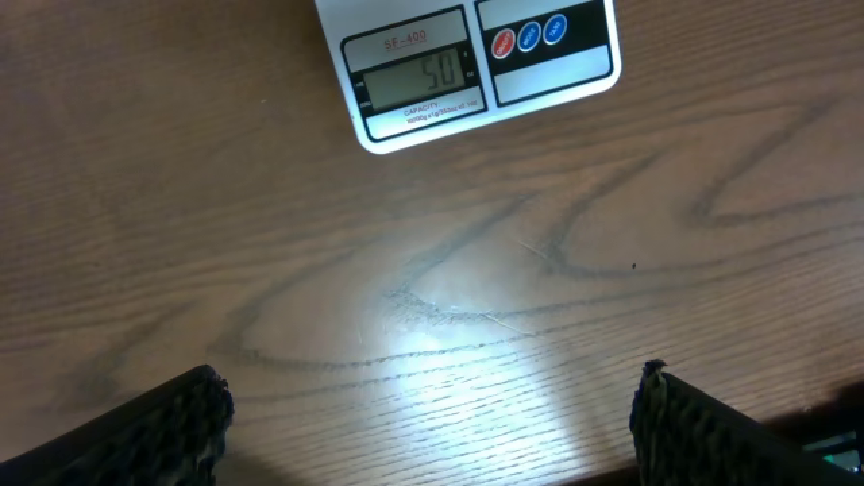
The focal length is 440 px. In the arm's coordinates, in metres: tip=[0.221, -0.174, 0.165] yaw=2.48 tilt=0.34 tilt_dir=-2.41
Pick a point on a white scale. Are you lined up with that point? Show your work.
White scale: pixel (454, 65)
Going straight down, the gripper lands at: (416, 263)
Gap right in the image ≈ 0.020 m
Gap up in the image ≈ 0.112 m
Image right, in the arm's axes = (cos(yaw), sin(yaw)) = (cos(2.48), sin(2.48)) = (-0.789, 0.614)
Image up, in the arm's axes = (-sin(yaw), cos(yaw)) = (-0.614, -0.789)
Move = gap right × image right + gap up × image up = 0.020 × (-0.789, 0.614) + 0.112 × (-0.614, -0.789) = (-0.085, -0.076) m
New position = tip + move = (0.221, -0.174) + (-0.085, -0.076) = (0.136, -0.250) m
Length of the move = √((-0.085)² + (-0.076)²) = 0.114 m
Lined up (within 0.02 m)? 0.114 ≥ 0.02, so no
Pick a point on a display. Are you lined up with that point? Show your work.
Display: pixel (409, 81)
Going straight down, the gripper lands at: (416, 263)
Gap right in the image ≈ -0.004 m
Gap up in the image ≈ 0.103 m
Image right, in the arm's axes = (cos(yaw), sin(yaw)) = (cos(2.48), sin(2.48)) = (-0.789, 0.614)
Image up, in the arm's axes = (-sin(yaw), cos(yaw)) = (-0.614, -0.789)
Move = gap right × image right + gap up × image up = -0.004 × (-0.789, 0.614) + 0.103 × (-0.614, -0.789) = (-0.060, -0.084) m
New position = tip + move = (0.221, -0.174) + (-0.060, -0.084) = (0.161, -0.258) m
Length of the move = √((-0.060)² + (-0.084)²) = 0.103 m
Lined up (within 0.02 m)? 0.103 ≥ 0.02, so no
